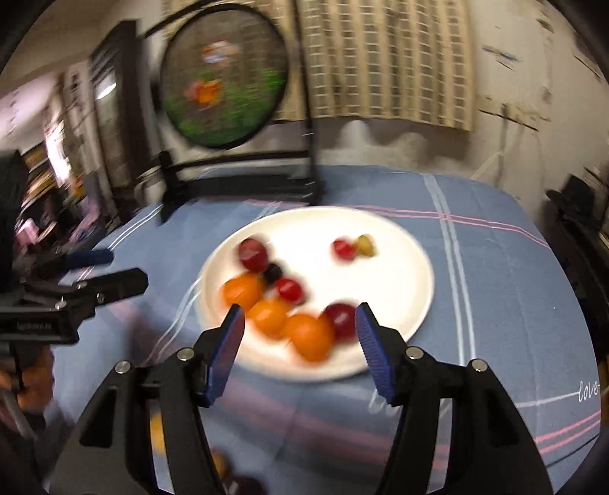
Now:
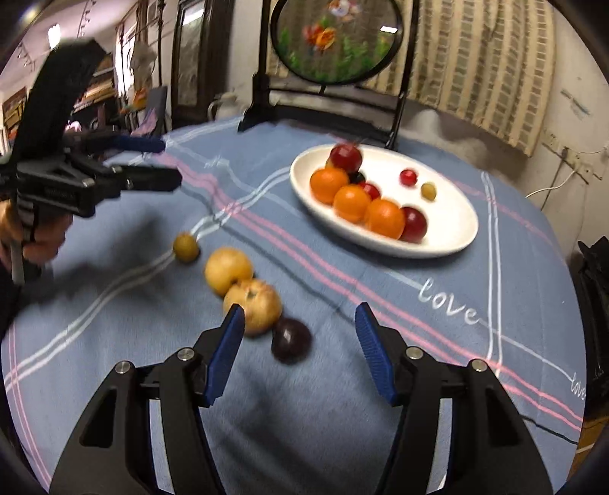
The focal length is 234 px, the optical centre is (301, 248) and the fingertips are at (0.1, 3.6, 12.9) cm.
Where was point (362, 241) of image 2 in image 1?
[287, 377]
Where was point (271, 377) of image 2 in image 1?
out of view
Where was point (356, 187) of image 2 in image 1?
[271, 298]
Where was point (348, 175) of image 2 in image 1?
[261, 275]
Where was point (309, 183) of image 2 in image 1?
[222, 299]
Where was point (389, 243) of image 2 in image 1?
[317, 371]
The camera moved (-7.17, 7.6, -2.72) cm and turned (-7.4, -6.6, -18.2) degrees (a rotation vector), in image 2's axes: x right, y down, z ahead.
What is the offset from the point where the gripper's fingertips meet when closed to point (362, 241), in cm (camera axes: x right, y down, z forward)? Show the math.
Same point in image 1: (287, 377)
Lens distortion: too large to triangulate
Depth by eye ≈ 20.2 cm
Right of the camera = (x - centre x) × depth / focal length = (362 - 301) × 20.2 / 234 = 5.3 cm
Down from the camera = (y - centre y) × depth / focal length = (241 - 248) × 20.2 / 234 = -0.6 cm
Offset = (right, down, depth) - fingertips = (5.3, -0.6, 20.2) - (0.1, 3.6, 12.9) = (5.2, -4.2, 7.3) cm
Is that point where the fingertips would close? no
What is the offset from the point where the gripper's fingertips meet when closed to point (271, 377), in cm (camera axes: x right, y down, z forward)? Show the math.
Same point in image 1: out of view, so can't triangulate
Depth by eye ≈ 13.7 cm
Right of the camera ≈ -2.0 cm
Down from the camera ≈ 8.5 cm
Offset = (right, down, depth) - fingertips = (-2.0, 8.5, 13.7) - (0.1, 3.6, 12.9) = (-2.1, 4.9, 0.8) cm
Is that point where the fingertips would close? no
